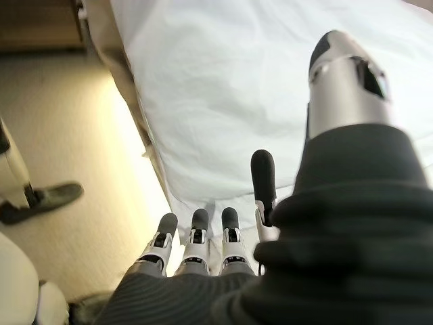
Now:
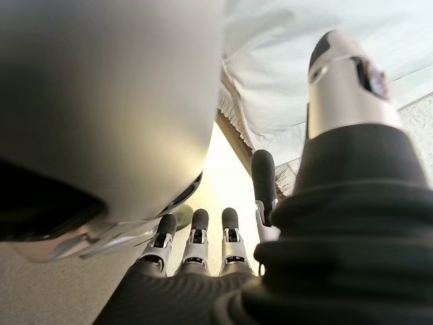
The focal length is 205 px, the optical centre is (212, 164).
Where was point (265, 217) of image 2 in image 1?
on the gripper
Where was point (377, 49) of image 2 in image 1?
[291, 153]
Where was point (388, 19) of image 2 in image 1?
[298, 130]
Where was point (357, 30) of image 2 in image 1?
[273, 135]
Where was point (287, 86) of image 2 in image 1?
[216, 174]
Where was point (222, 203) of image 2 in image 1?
hidden
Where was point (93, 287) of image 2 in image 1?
out of view
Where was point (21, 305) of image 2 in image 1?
out of view
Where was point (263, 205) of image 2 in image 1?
on the gripper
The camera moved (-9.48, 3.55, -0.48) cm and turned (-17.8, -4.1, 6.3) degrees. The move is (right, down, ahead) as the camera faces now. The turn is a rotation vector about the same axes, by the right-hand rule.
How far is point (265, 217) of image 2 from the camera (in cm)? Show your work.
Match in image 1: it moves with the camera, so can't triangulate
Estimated depth: about 12.8 cm
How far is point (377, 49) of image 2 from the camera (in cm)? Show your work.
Match in image 1: (291, 153)
Lens distortion: small
Without the rotation = (291, 153) rotated by (17.8, 4.1, -6.3) degrees = (310, 74)
Shift in x = 310 - 377 = -67 px
Pixels from centre = 310 - 212 = 98 px
Depth = (focal length * move right - pixels from centre * move ahead) / shift = (205 * (-9.48) - 98 * (-0.48)) / (-67) = (-1943.4 - (-47.04)) / (-67) = -1896.36 / (-67) = 28.3 cm
